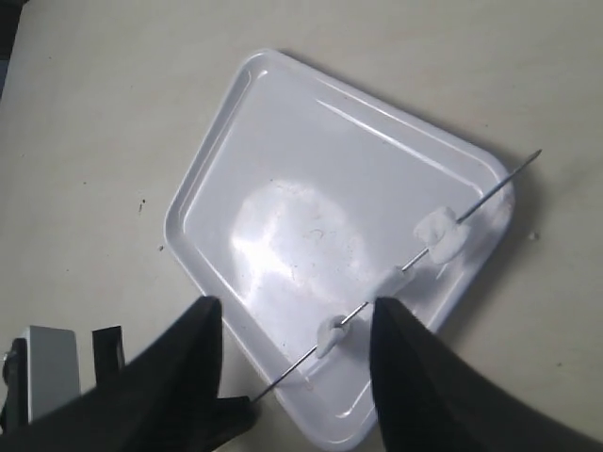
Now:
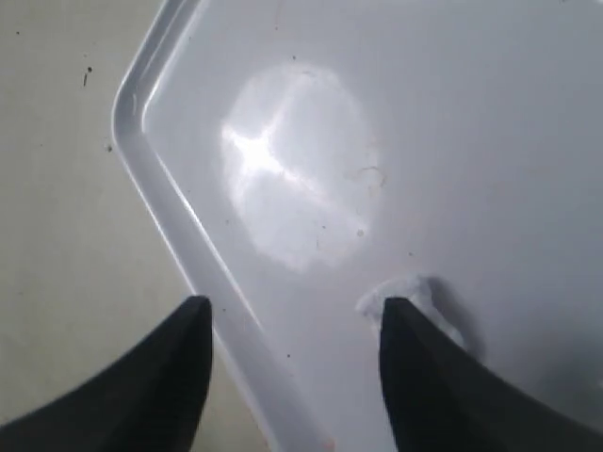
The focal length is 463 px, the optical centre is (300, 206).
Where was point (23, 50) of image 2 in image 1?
[90, 193]
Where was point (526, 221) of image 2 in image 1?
[383, 242]
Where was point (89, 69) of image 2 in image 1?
[143, 201]
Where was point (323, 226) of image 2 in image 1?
[295, 265]
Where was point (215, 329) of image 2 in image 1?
[239, 339]
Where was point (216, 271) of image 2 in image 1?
[237, 306]
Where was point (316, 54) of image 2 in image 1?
[282, 176]
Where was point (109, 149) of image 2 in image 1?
[161, 248]
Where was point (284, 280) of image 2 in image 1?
[277, 301]
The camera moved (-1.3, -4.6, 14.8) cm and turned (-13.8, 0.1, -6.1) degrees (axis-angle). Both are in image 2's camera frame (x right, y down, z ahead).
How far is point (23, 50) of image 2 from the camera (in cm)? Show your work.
Match in image 1: (90, 193)
Lens distortion: small
Corrected for the turn = (90, 193) rotated by (13.8, -0.1, 6.1) degrees = (89, 55)
Parallax in x = 89 − 23 = 66 px
Pixels from centre = 89 − 300 = -211 px
Depth = (focal length × move right − pixels from centre × move ahead) / parallax = (463 × (-1.3) − (-211) × 14.8) / 66 = (-601.9 − (-3122.8)) / 66 = 2520.9 / 66 = 38.2 cm
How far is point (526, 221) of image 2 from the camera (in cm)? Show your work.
Match in image 1: (383, 242)
Lens distortion: small
Corrected for the turn = (383, 242) rotated by (13.8, -0.1, 6.1) degrees = (384, 139)
Parallax in x = 384 − 526 = -142 px
Pixels from centre = 384 − 300 = 84 px
Depth = (focal length × move right − pixels from centre × move ahead) / parallax = (463 × (-1.3) − 84 × 14.8) / (-142) = (-601.9 − 1243.2) / (-142) = -1845.1 / (-142) = 13.0 cm
